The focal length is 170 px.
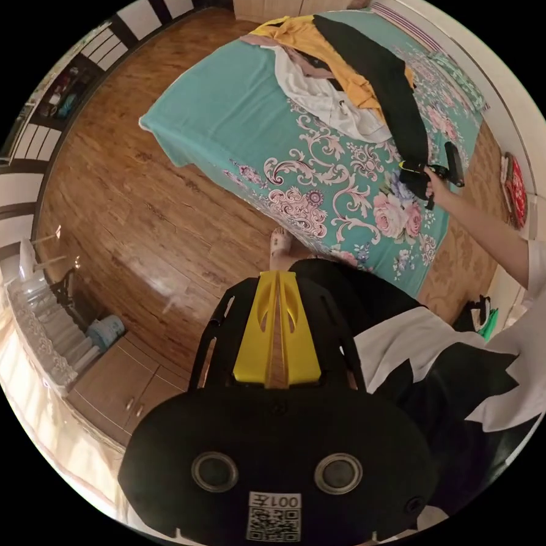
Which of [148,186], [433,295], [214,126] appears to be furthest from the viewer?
[148,186]

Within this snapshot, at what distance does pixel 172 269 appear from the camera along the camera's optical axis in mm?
1147

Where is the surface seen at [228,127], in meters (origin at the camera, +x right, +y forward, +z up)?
(-0.150, 0.437, 0.474)

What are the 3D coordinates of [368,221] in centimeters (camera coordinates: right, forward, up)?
(33.7, 54.1, 18.5)

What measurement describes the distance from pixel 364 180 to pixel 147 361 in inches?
77.64

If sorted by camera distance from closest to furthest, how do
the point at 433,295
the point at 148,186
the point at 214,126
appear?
the point at 214,126
the point at 433,295
the point at 148,186

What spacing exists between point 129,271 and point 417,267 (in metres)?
1.876

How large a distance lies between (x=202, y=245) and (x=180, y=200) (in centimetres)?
36.0

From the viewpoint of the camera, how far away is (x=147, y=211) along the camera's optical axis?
3.406ft

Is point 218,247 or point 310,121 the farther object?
point 218,247

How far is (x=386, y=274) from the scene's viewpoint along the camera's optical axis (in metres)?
0.591

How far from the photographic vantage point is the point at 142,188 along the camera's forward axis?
99.6cm

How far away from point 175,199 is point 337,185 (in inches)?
42.09

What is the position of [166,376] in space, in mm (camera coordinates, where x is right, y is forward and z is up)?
(-986, 1227, -932)

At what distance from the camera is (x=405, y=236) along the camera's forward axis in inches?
22.51

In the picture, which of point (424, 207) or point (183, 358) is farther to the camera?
point (183, 358)

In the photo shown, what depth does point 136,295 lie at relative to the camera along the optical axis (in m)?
1.163

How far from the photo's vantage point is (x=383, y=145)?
1.557 feet

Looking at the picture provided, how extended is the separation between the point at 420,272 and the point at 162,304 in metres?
1.684

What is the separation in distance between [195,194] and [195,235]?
28.1cm

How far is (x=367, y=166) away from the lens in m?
0.500

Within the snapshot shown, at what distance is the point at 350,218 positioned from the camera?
53.4cm

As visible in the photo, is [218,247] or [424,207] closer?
[424,207]
